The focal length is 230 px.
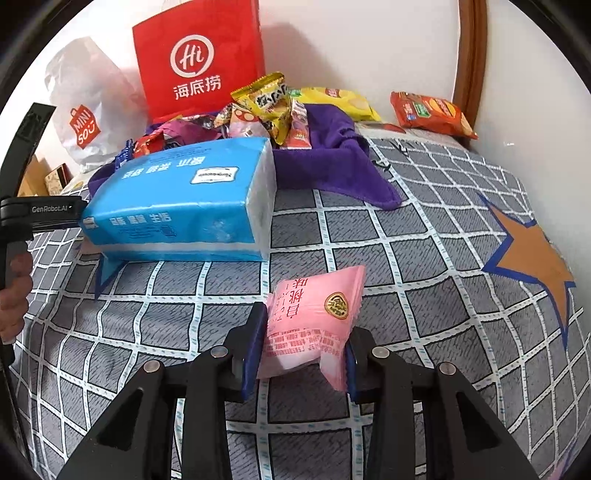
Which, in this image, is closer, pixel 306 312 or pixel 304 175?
pixel 306 312

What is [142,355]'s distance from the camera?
0.336ft

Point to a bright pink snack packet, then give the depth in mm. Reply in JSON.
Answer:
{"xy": [314, 321], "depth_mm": 83}

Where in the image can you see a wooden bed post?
(469, 55)

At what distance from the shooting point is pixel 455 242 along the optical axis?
153 mm

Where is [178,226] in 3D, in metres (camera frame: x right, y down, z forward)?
(-0.072, -0.014, 0.120)

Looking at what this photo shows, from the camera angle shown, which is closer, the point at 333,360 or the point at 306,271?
the point at 333,360

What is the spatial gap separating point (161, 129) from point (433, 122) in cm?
46.0

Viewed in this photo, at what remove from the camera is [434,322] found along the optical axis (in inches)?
4.49

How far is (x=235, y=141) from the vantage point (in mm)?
149

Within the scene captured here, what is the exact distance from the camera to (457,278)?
127 mm

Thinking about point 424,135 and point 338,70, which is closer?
point 424,135

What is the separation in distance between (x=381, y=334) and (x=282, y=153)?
6.03 inches

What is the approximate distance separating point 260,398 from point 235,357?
37 mm

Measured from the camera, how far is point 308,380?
96 millimetres

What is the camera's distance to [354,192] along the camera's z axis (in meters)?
0.19

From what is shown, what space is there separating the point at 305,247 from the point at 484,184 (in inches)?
10.43

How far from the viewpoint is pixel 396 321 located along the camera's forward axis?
118mm

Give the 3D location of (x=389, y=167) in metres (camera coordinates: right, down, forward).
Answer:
(0.097, -0.091, 0.221)
